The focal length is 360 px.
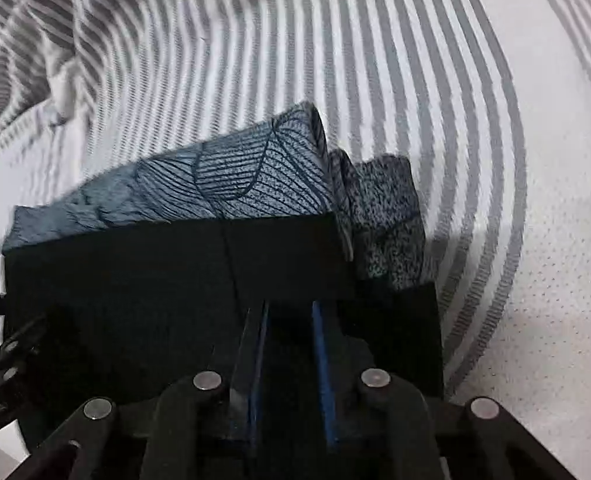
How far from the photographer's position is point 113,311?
0.146 meters

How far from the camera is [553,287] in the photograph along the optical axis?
0.142 meters

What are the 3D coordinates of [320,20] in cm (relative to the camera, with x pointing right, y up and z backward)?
(1.8, 15.0, -21.3)

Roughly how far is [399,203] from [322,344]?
6.7cm

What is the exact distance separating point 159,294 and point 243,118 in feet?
0.435

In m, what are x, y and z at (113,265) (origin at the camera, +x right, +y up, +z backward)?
(-0.081, -0.012, -0.145)

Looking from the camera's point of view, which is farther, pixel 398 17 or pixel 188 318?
pixel 398 17

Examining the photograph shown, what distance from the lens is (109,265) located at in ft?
0.478

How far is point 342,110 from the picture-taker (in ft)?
0.646

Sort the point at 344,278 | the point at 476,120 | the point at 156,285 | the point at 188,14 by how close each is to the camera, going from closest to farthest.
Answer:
the point at 344,278, the point at 156,285, the point at 476,120, the point at 188,14

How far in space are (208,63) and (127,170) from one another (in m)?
0.149

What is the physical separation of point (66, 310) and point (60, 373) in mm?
34

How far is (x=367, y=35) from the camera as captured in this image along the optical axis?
0.651ft

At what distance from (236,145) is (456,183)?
0.114 meters

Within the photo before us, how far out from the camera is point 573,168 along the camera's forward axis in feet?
0.472

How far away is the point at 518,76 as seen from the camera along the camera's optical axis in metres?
0.161

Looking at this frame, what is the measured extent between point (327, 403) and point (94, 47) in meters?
0.351

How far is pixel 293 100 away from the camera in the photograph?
0.209m

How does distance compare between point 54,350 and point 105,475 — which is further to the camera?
point 54,350

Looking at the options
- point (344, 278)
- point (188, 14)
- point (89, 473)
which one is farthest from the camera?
point (188, 14)

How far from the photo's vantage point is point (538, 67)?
157 millimetres

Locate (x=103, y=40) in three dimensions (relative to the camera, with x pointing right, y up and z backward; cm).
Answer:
(-18.0, 18.4, -26.3)

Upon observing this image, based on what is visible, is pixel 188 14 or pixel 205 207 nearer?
pixel 205 207
